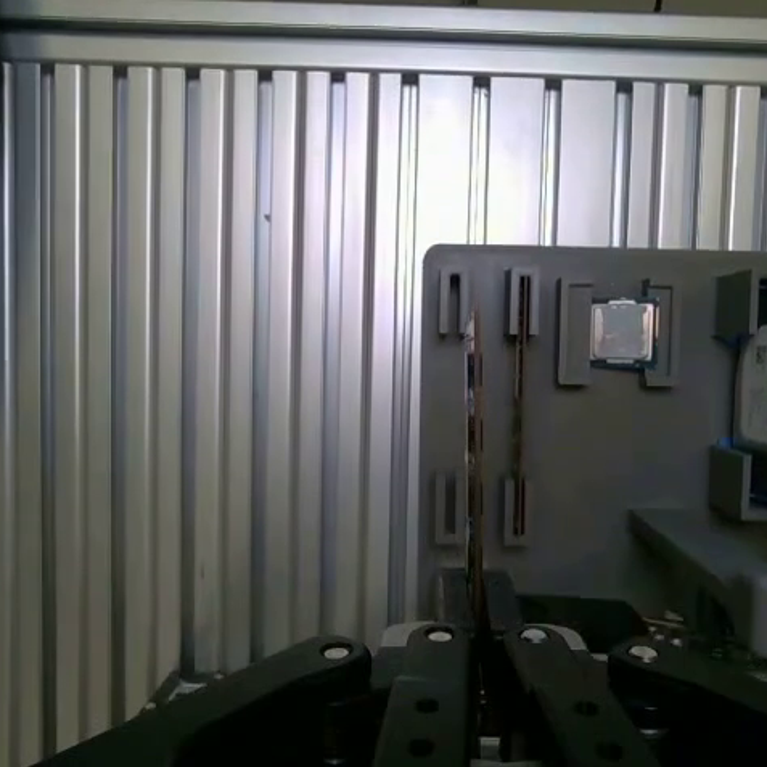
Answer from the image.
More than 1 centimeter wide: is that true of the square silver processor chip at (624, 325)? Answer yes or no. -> yes
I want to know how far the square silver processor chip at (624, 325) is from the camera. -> approx. 33.3 centimeters
